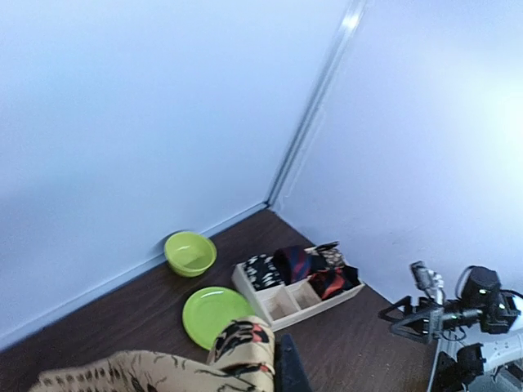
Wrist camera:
Estimate, in the real 3D scene, the distance from the green bowl at (189, 252) to the green plate at (211, 308). I need it in cm. 14.5
Wider than 20 centimeters? I mean the green bowl. Yes or no? no
The green plate is how far from the camera? I need it in cm. 53.7
From where this photo was taken, how far away is the green bowl? I need it in cm. 61.7
